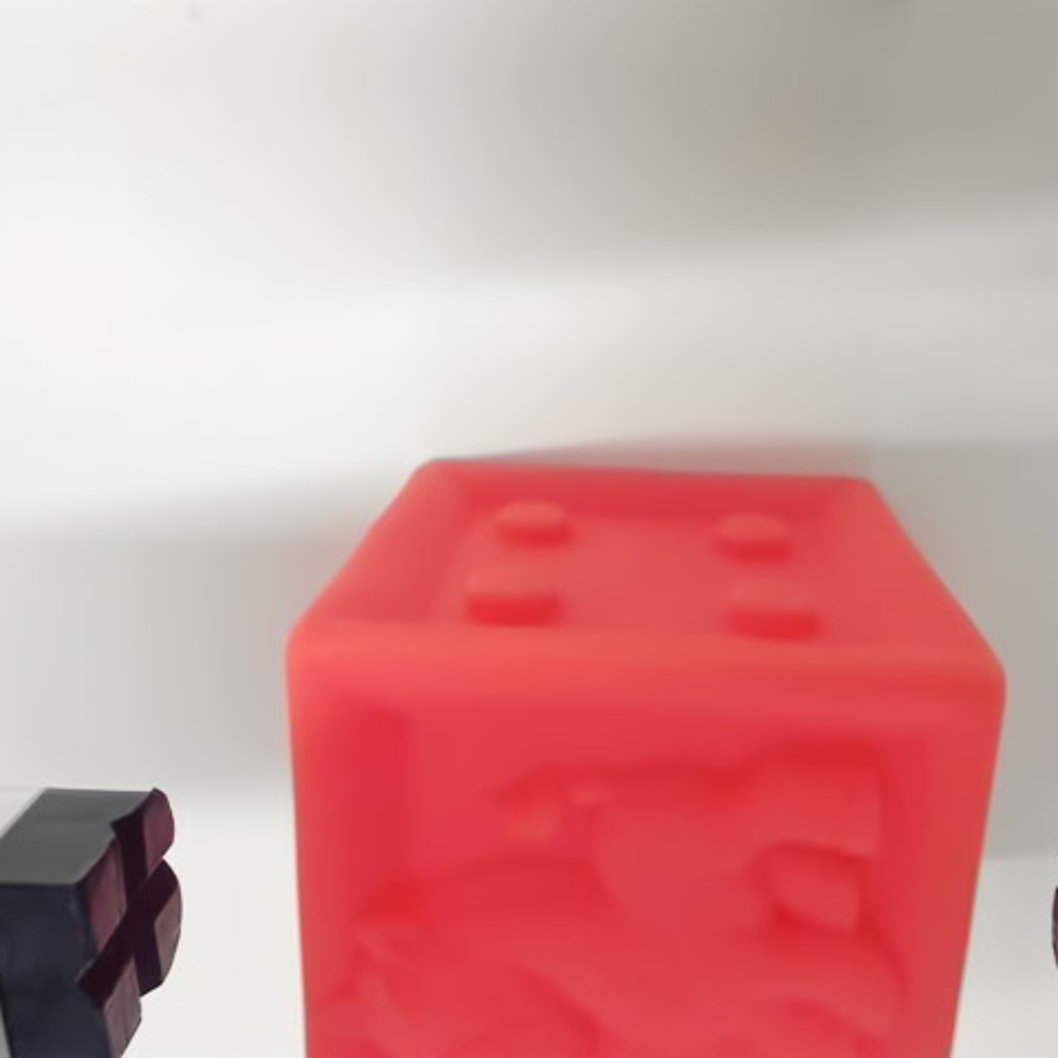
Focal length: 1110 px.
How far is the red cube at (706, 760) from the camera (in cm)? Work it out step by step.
True size ≈ 5.3 cm
Endpoints: (296, 760), (992, 760)
Apparent size = 992 - 296 = 696 px
Distance from the camera = focal length × true size / apparent size = 1110 × 5.3 / 696 = 8.5 cm
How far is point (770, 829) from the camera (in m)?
0.089
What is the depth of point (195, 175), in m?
0.124
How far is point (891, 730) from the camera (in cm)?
8.6
